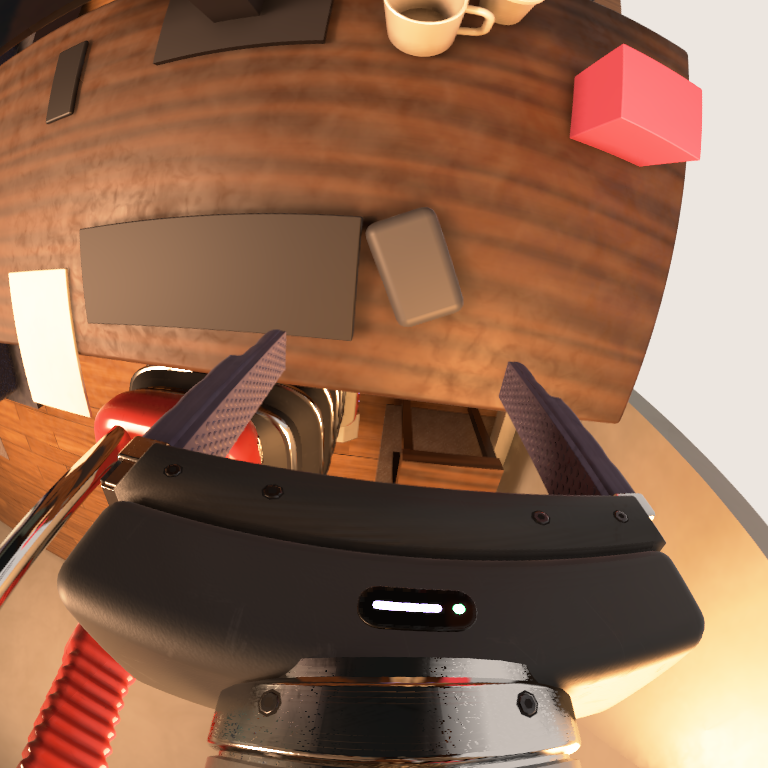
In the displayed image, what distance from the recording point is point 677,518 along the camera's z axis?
45.8cm

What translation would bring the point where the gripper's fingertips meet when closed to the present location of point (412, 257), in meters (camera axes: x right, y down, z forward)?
(0.027, -0.138, 0.204)

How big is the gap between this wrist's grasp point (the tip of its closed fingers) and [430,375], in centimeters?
30.6

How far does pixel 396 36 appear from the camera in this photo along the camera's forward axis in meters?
0.28

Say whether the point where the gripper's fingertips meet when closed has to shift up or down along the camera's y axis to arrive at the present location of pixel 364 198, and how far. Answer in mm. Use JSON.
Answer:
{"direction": "up", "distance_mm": 218}

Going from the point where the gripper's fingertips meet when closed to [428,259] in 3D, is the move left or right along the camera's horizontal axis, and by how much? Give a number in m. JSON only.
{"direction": "right", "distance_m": 0.046}

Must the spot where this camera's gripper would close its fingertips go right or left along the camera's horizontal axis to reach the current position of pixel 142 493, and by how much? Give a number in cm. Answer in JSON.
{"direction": "left", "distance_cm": 5.7}

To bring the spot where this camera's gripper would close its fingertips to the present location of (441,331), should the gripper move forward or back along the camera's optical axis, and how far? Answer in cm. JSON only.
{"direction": "forward", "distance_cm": 27.3}

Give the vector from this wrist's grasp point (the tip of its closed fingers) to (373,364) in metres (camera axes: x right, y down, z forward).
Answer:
(-0.022, -0.016, 0.296)

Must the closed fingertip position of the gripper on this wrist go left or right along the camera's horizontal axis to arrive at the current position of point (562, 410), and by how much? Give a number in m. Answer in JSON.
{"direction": "right", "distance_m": 0.073}

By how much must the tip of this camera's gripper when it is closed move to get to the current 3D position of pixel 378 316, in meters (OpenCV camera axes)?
(-0.014, -0.078, 0.267)

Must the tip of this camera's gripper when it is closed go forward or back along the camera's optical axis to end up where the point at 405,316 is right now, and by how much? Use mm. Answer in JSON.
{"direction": "forward", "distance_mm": 236}

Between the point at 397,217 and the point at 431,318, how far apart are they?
13.2cm

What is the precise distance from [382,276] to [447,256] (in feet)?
0.27

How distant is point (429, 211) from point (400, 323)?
5.67 inches

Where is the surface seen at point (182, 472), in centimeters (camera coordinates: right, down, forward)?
(-4.4, 2.0, 7.0)

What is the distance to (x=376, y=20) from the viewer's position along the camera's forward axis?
0.30m

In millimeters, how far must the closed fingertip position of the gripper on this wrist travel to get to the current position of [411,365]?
297

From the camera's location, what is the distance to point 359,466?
60.01 inches

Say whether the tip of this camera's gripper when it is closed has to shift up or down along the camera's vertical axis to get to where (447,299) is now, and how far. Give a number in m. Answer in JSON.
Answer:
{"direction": "up", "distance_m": 0.092}
